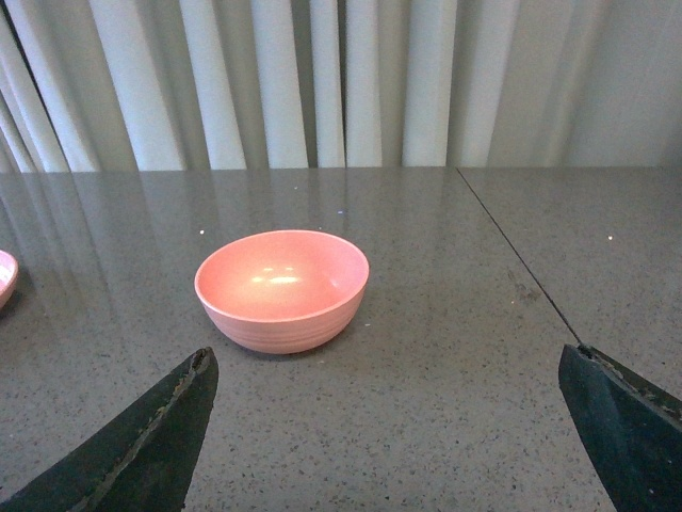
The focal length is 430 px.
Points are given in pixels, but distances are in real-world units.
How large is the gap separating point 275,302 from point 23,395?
19.4 centimetres

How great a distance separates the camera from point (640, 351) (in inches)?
12.85

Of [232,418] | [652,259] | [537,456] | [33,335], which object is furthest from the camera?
[652,259]

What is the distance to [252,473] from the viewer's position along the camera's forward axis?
0.805ft

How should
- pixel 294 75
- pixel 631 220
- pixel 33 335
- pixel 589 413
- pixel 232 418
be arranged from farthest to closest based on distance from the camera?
pixel 294 75
pixel 631 220
pixel 33 335
pixel 232 418
pixel 589 413

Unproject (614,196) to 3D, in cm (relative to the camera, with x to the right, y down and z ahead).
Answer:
(38.3, -9.0, 59.1)

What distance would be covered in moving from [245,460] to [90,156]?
677 mm

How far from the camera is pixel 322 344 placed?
34.1 cm

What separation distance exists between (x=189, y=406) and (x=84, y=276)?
0.42 m

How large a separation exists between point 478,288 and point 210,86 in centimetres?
52.2

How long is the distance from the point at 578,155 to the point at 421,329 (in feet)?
1.90

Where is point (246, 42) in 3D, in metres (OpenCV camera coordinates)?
(-0.146, -0.338, 0.650)

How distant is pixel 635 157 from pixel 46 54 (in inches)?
38.21

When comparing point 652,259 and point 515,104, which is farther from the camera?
point 515,104

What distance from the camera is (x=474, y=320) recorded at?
362 mm

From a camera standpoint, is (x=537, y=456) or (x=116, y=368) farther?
(x=116, y=368)

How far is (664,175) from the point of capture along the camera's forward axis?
0.66m

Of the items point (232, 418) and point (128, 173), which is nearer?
point (232, 418)

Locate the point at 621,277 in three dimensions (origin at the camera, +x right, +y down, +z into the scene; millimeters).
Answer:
(277, 16, 415)

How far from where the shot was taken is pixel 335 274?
1.254 ft

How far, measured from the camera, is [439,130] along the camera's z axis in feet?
2.27

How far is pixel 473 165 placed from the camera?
0.74 metres

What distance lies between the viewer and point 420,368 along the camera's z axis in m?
0.31
